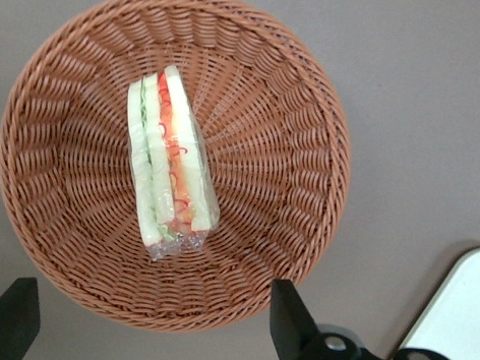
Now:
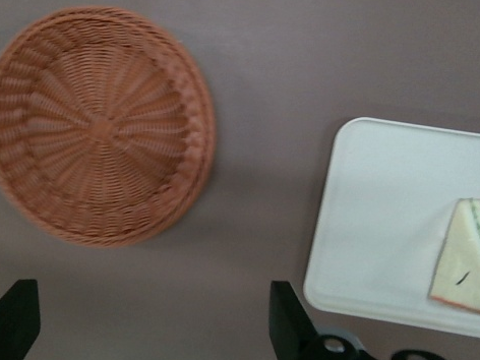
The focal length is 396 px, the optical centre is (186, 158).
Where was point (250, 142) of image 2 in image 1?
[352, 236]
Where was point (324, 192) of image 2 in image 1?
[417, 320]
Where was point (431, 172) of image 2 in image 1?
out of view
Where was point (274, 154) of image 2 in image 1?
[375, 258]
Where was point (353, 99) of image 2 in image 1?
out of view
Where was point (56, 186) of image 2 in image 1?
[81, 219]
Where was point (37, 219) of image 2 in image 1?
[47, 265]
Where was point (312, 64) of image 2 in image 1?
[463, 166]
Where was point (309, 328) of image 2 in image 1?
on the gripper
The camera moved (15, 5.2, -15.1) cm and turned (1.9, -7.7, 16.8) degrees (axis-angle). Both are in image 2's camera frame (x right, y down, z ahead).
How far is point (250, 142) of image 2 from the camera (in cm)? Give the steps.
Match in image 1: (352, 236)
Lens distortion: small
With the camera's turn undone = (352, 236) rotated by (-1.9, 7.7, -16.8) degrees = (438, 192)
Parallax in x = 438 - 250 = 188 px
Pixels from centre = 438 - 186 = 252 px
Depth = (focal length · move right - pixels from centre · move ahead) / parallax = (396 · 15 - 252 · (-15.1)) / 188 = (5940 - (-3805.2)) / 188 = 9745.2 / 188 = 51.8 cm
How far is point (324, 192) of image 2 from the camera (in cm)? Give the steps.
Match in image 1: (417, 320)
Lens distortion: small
With the camera's turn undone = (417, 320) rotated by (-1.9, 7.7, -16.8) degrees = (543, 262)
Parallax in x = 543 - 324 = 219 px
Pixels from centre = 543 - 186 = 357 px
Depth = (focal length · move right - pixels from centre · move ahead) / parallax = (396 · 15 - 357 · (-15.1)) / 219 = (5940 - (-5390.7)) / 219 = 11330.7 / 219 = 51.7 cm
